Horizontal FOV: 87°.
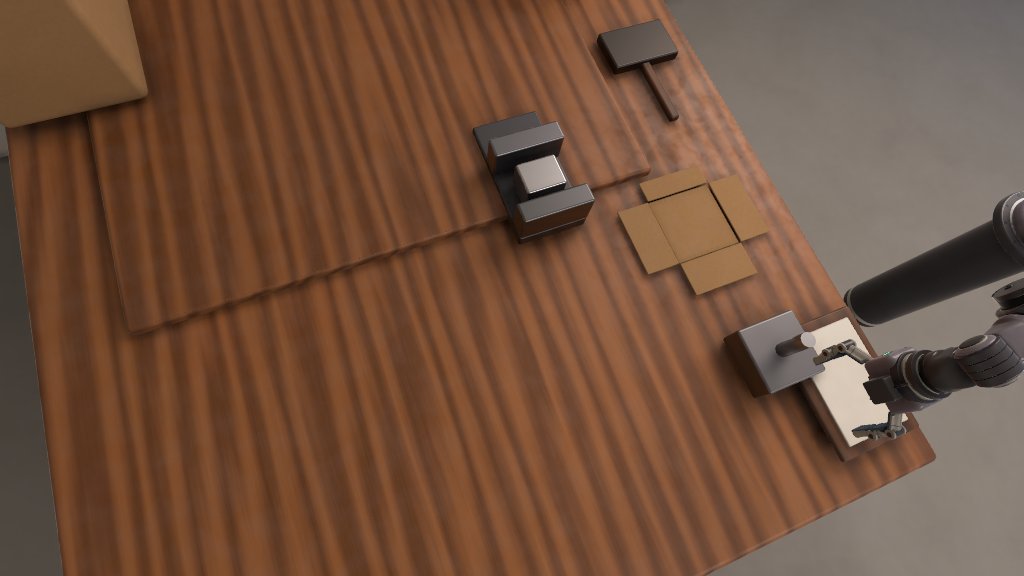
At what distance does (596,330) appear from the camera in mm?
989

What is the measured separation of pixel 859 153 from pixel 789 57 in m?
0.51

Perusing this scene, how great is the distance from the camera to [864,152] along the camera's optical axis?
2.17 meters

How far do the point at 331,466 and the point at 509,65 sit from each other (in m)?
0.86

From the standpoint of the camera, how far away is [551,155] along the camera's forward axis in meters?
1.00

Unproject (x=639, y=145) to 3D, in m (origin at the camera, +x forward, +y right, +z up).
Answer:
(1.135, 0.268, 0.300)

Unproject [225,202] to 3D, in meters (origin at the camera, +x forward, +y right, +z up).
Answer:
(0.981, -0.521, 0.155)

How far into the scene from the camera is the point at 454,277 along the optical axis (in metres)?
1.00

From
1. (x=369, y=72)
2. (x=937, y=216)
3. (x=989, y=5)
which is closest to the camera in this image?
(x=369, y=72)

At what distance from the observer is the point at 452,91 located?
111.1 cm

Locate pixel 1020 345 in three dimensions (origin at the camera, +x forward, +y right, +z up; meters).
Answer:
(0.623, 0.587, -0.066)

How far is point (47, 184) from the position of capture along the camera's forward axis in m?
0.98

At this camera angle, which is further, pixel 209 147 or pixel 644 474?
pixel 209 147

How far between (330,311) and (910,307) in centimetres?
131.6

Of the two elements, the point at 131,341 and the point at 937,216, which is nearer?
the point at 131,341

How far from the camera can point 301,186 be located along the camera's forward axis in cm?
100.7

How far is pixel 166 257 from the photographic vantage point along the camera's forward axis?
3.073 feet

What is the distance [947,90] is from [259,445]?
9.607 feet

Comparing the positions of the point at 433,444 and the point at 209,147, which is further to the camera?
the point at 209,147

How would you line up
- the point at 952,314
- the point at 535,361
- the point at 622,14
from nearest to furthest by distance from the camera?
the point at 535,361 → the point at 622,14 → the point at 952,314

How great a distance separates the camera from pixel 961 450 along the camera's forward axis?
5.883ft

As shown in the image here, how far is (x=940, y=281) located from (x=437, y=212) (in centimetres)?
109.5

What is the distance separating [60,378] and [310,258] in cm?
43.1
